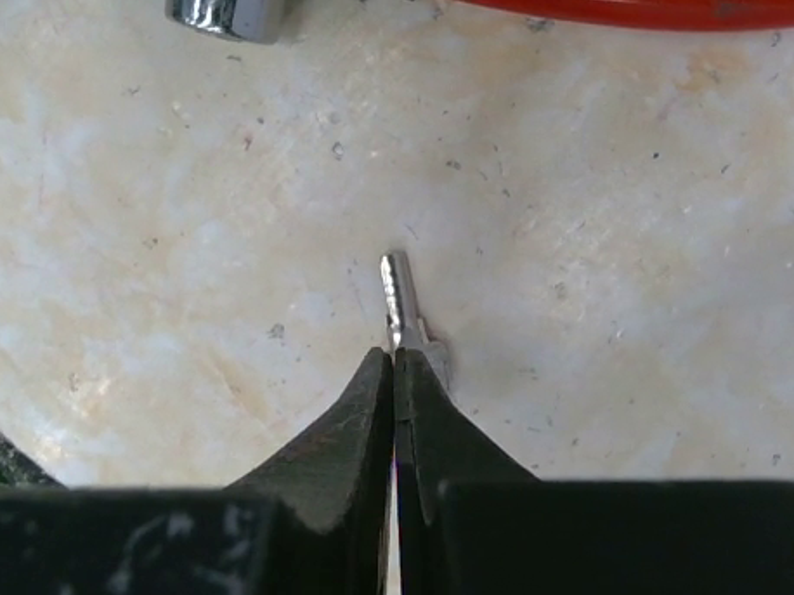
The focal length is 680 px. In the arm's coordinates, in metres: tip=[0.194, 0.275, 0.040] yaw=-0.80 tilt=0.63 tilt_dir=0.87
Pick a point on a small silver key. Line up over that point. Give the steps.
Small silver key: at (401, 299)
Where the gripper would land: (408, 318)
Error right in the picture: about -0.001 m
Error up in the picture: about 0.006 m
Picture right, in the arm's axes = (cos(yaw), sin(yaw)) = (cos(-0.80), sin(-0.80)) = (0.697, -0.717)
Picture up, in the arm's axes = (-sin(yaw), cos(yaw)) = (0.717, 0.697)
Move = error right * picture right + error up * picture up = -0.001 * (0.697, -0.717) + 0.006 * (0.717, 0.697) = (0.004, 0.005) m
Target = tip + move = (0.194, 0.275) + (0.004, 0.005) = (0.198, 0.280) m
Distance to move = sqrt(0.004^2 + 0.005^2) = 0.006 m
Already lined up (within 0.02 m)? 0.006 < 0.02, so yes
